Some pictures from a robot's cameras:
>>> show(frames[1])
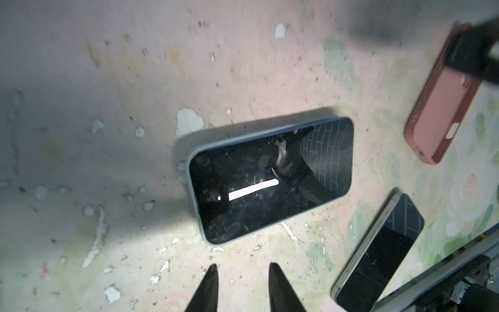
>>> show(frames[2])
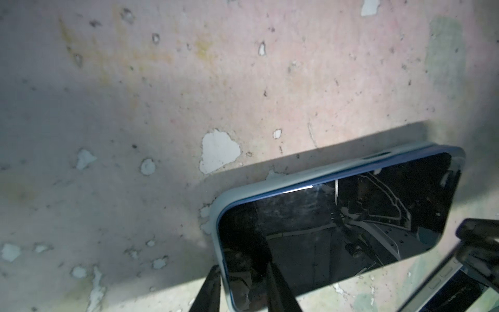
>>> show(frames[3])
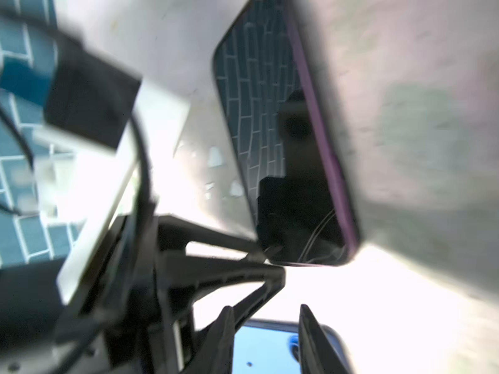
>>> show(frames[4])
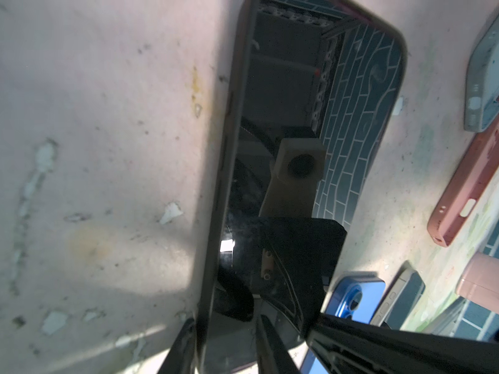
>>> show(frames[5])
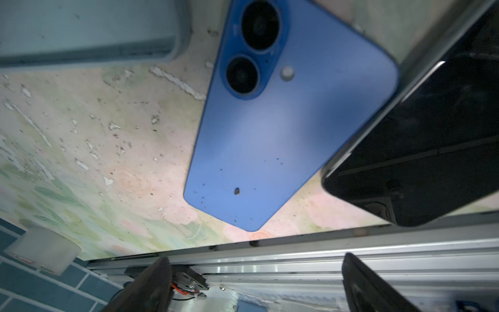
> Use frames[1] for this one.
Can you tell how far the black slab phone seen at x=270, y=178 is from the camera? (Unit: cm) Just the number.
13.7
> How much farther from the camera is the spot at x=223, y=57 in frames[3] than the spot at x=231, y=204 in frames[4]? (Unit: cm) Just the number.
7.6
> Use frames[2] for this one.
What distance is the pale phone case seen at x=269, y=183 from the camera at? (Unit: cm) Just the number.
8.5
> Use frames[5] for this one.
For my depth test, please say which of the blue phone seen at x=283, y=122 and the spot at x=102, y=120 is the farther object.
spot at x=102, y=120
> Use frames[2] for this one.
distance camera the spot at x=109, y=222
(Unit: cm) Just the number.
7.9
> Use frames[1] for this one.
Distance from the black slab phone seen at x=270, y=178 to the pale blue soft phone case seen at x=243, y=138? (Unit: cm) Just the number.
3.7
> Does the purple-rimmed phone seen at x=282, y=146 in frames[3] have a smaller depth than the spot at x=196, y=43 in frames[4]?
No.
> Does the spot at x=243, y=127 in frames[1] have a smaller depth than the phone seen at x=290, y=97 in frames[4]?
No.
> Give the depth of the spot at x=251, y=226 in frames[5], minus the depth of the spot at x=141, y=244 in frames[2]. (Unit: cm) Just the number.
6.9
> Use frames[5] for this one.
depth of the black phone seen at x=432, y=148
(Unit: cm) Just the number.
8.0
